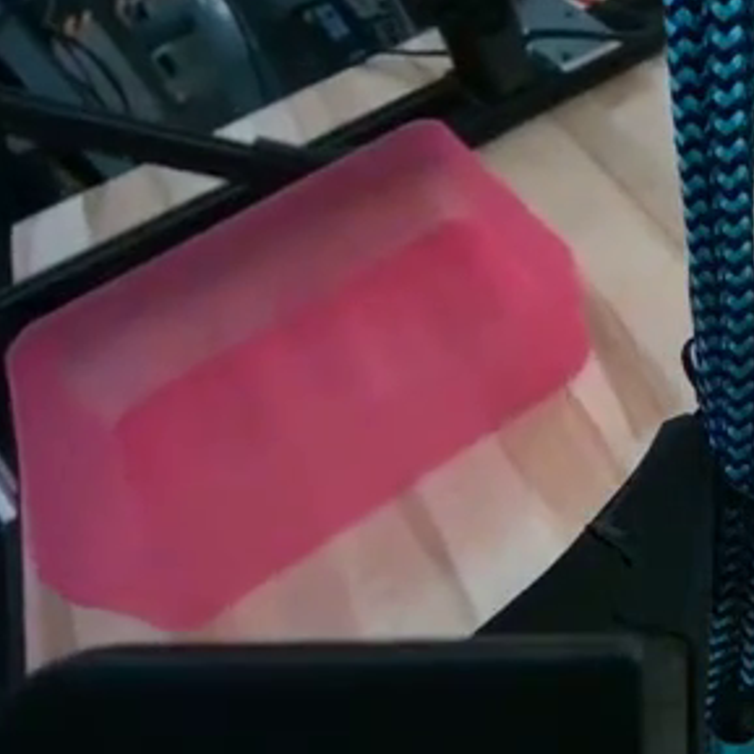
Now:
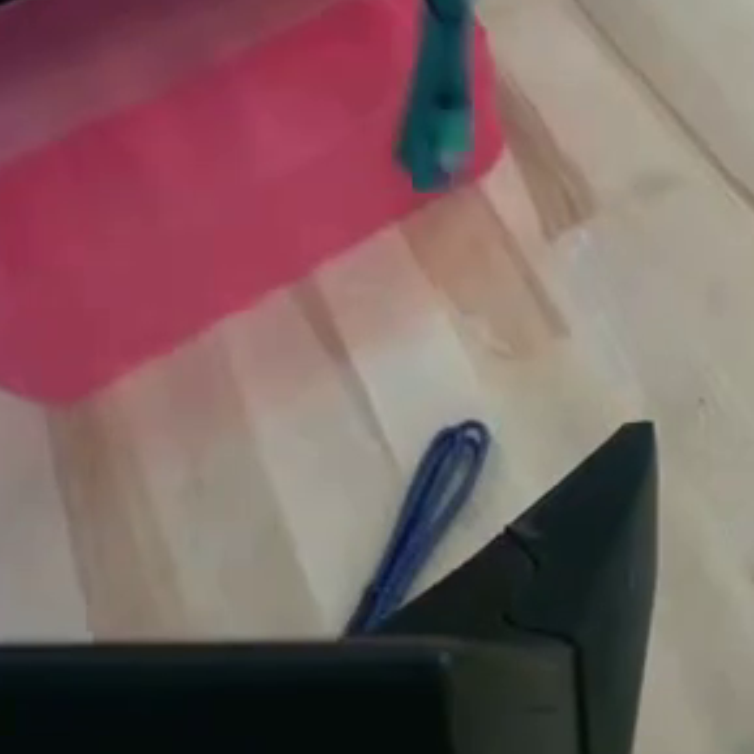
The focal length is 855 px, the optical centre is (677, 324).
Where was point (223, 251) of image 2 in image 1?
[337, 471]
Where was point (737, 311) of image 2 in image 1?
out of view
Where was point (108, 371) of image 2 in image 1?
[230, 592]
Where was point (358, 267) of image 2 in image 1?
[459, 476]
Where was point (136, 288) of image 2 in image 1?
[260, 511]
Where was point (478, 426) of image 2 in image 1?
hidden
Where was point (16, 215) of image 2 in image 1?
[148, 445]
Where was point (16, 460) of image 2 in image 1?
hidden
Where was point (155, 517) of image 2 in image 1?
hidden
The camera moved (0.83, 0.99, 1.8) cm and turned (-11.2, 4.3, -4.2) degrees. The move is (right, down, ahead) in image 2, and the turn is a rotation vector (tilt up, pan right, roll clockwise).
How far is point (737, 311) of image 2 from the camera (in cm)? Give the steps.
Same point in image 1: out of view, so can't triangulate
Depth: about 36.0 cm
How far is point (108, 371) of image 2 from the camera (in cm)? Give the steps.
Same point in image 1: (230, 592)
Lens distortion: too large to triangulate
Depth: about 36.4 cm
